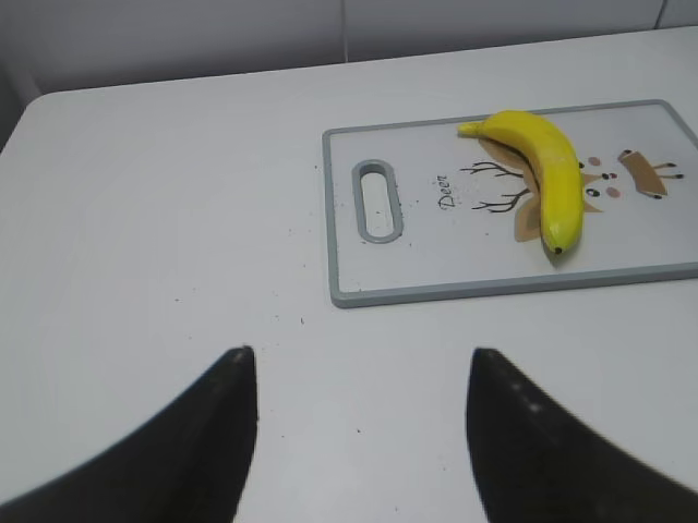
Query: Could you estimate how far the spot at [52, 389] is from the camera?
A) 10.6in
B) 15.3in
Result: B) 15.3in
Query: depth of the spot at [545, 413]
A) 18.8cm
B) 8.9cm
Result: B) 8.9cm
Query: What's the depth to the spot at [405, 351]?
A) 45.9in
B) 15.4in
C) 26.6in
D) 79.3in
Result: B) 15.4in
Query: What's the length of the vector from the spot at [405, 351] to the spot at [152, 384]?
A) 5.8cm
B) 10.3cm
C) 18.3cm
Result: C) 18.3cm
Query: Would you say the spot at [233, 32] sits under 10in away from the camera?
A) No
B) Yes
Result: A) No
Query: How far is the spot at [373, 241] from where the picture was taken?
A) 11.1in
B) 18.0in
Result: B) 18.0in
